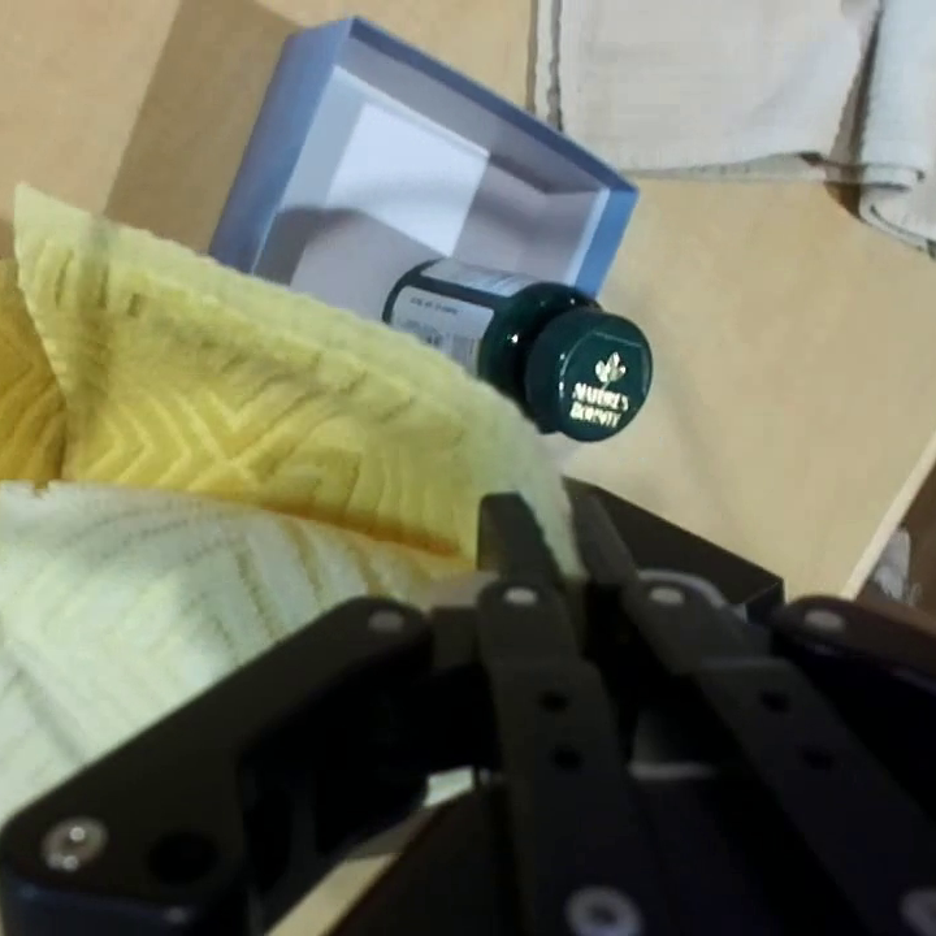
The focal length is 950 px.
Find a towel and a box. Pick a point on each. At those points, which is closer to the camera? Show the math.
Towel: at (856, 92), depth ~ 42.3 cm
Box: at (404, 170), depth ~ 35.7 cm
Comparison: 35.7 < 42.3
Closer: box
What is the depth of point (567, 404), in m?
0.285
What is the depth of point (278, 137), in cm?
30.3
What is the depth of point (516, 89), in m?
0.366
